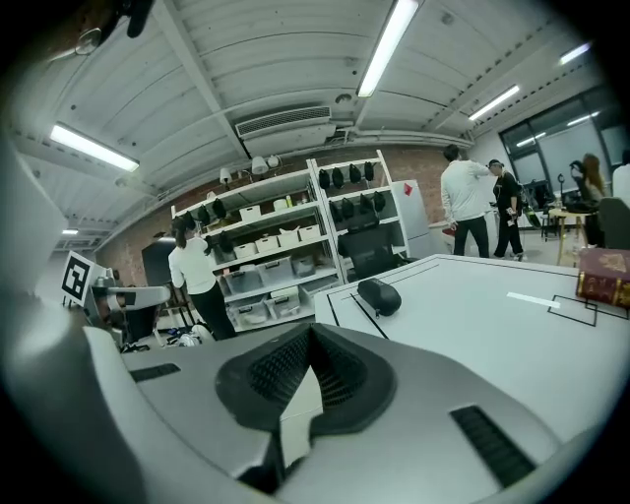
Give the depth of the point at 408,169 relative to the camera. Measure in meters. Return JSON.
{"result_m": 2.58}
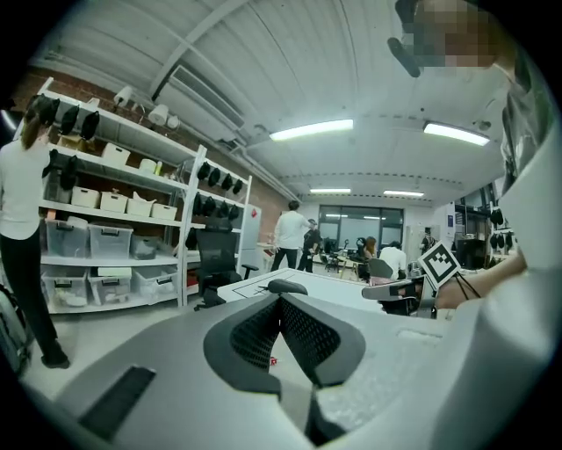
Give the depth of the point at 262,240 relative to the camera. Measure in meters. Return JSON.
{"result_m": 4.04}
